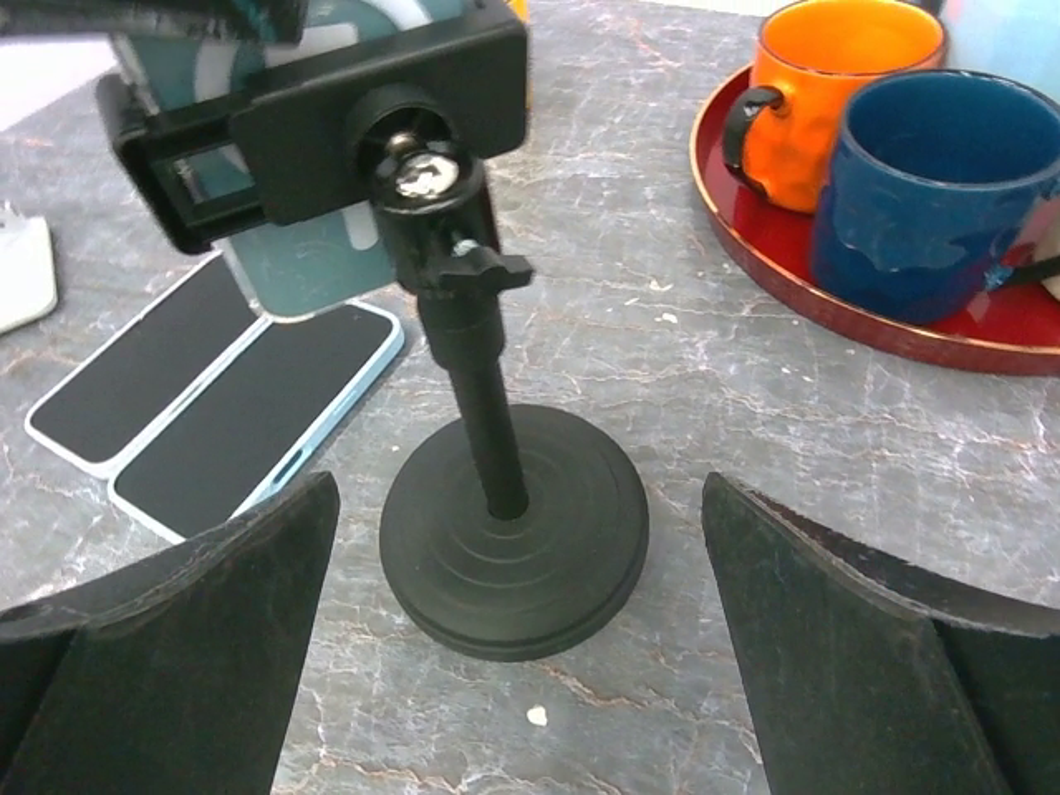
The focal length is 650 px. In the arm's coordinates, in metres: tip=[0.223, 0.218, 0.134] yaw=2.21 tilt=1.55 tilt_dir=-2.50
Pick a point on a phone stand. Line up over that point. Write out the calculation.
Phone stand: pixel (514, 530)
Going straight down, the gripper lands at: (558, 652)
Gap right in the picture: about -0.014 m
Gap up in the picture: about 0.044 m
Picture right, in the arm's axes = (cos(yaw), sin(yaw)) = (cos(2.21), sin(2.21)) = (-0.597, 0.803)
Picture up, in the arm's axes = (-sin(yaw), cos(yaw)) = (-0.803, -0.597)
Move = gap right * picture right + gap up * picture up = -0.014 * (-0.597, 0.803) + 0.044 * (-0.803, -0.597) = (-0.027, -0.038) m
New position = tip + move = (0.223, 0.218) + (-0.027, -0.038) = (0.196, 0.180) m
Distance to move = sqrt((-0.027)^2 + (-0.038)^2) = 0.047 m
Lined up before the move (within 0.02 m)? 0.047 >= 0.02, so no
